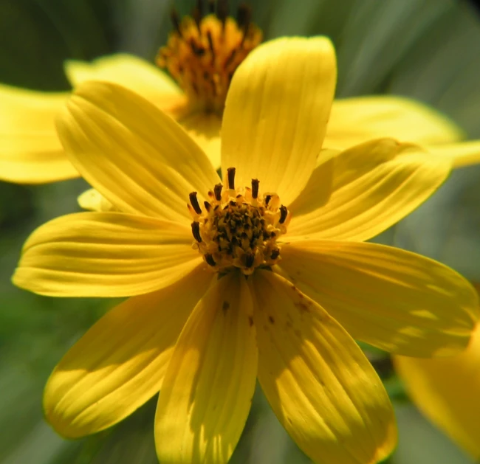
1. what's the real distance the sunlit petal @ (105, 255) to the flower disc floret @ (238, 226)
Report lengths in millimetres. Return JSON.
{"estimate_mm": 15}
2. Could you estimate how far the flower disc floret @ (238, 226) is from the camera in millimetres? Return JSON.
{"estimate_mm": 96}
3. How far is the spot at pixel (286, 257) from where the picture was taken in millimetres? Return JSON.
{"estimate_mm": 98}
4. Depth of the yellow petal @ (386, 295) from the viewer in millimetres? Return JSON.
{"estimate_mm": 91}
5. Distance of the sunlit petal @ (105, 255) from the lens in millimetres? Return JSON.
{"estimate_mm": 92}
